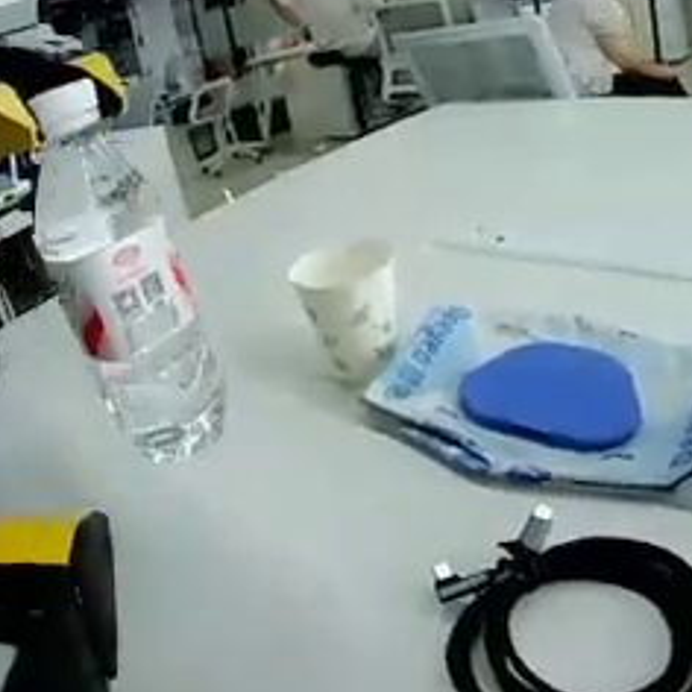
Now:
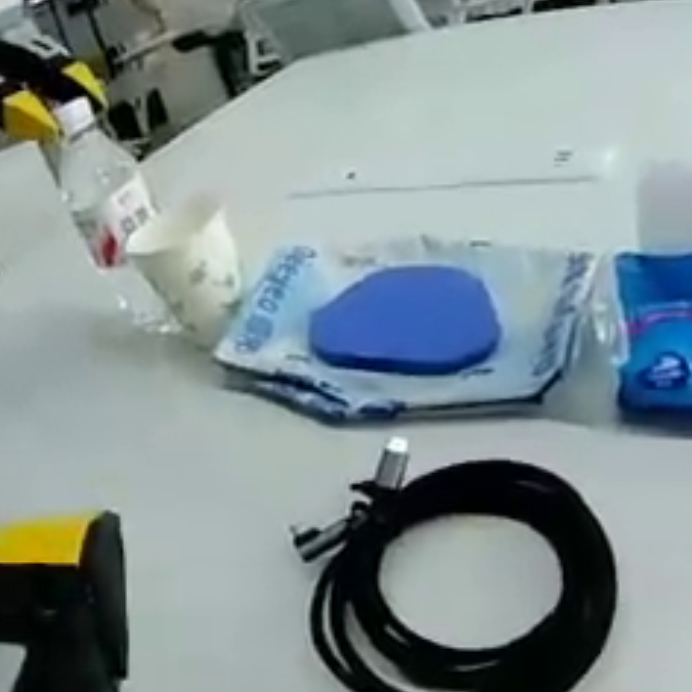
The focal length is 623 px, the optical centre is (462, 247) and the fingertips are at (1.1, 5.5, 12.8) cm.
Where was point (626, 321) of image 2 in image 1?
out of view
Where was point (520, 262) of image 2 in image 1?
[665, 358]
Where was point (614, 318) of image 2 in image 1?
out of view
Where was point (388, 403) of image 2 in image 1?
[532, 470]
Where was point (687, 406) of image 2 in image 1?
out of view
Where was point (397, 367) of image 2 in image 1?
[541, 438]
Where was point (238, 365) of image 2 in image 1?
[387, 408]
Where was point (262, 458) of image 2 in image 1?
[403, 501]
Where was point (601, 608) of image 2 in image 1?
out of view
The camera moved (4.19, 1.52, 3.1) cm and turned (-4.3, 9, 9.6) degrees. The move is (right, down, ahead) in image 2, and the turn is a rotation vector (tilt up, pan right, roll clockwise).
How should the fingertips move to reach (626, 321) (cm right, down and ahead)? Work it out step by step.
Same point in image 1: out of view, so can't triangulate
Estimated depth ≈ 26.4 cm
Right of the camera ≈ 7.1 cm
Down from the camera ≈ 3.2 cm
Offset = (right, down, depth) − fingertips = (7.1, 3.2, 26.4) − (1.1, 5.5, 12.8) = (6.0, -2.3, 13.6) cm
Is that point where the fingertips would close? no
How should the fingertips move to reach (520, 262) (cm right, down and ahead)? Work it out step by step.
Same point in image 1: (665, 358)
Lens distortion: too large to triangulate
Estimated depth ≈ 36.1 cm
Right of the camera = (x − centre x) × depth / focal length = (520 − 462) × 36.1 / 623 = 3.4 cm
Down from the camera = (y − centre y) × depth / focal length = (262 − 247) × 36.1 / 623 = 0.9 cm
Offset = (right, down, depth) − fingertips = (3.4, 0.9, 36.1) − (1.1, 5.5, 12.8) = (2.3, -4.6, 23.3) cm
Is that point where the fingertips would close? no
